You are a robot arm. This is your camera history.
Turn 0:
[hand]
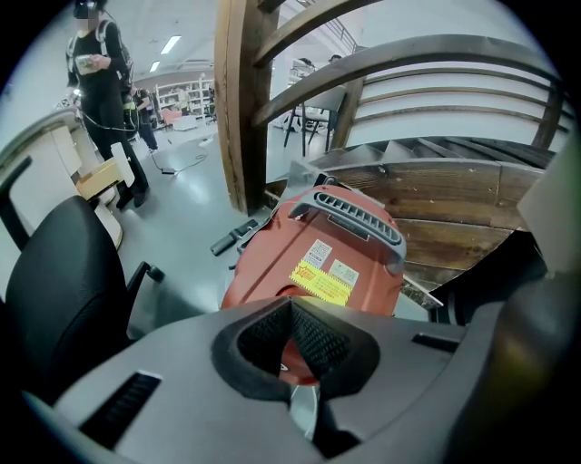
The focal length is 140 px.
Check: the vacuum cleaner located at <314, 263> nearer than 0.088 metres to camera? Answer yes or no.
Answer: No.
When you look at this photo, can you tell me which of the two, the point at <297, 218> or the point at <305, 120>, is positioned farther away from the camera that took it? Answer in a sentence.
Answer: The point at <305, 120>, it's more distant.
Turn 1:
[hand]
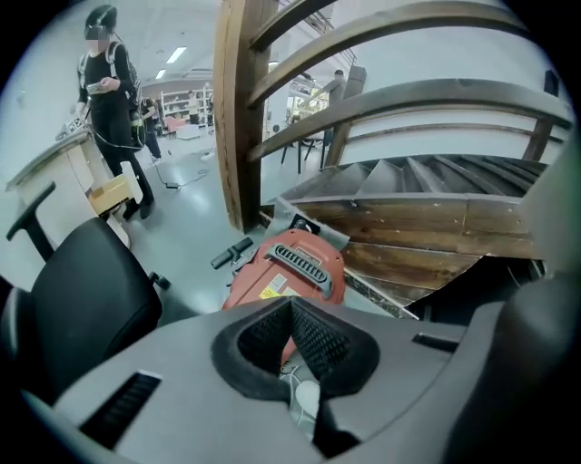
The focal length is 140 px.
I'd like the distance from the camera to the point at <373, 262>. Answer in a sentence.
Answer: I'd say 0.544 metres.
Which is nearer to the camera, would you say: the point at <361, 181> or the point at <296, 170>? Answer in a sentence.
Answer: It looks like the point at <361, 181> is nearer.
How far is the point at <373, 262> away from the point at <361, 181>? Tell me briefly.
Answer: Looks like 0.742 metres.
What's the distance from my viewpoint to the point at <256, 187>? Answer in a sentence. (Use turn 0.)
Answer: The camera is 0.687 metres from the point at <256, 187>.
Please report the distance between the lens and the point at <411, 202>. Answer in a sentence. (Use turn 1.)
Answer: The point at <411, 202> sits about 0.345 metres away.
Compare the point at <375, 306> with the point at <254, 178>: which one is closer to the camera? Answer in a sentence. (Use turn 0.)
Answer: The closer one is the point at <375, 306>.
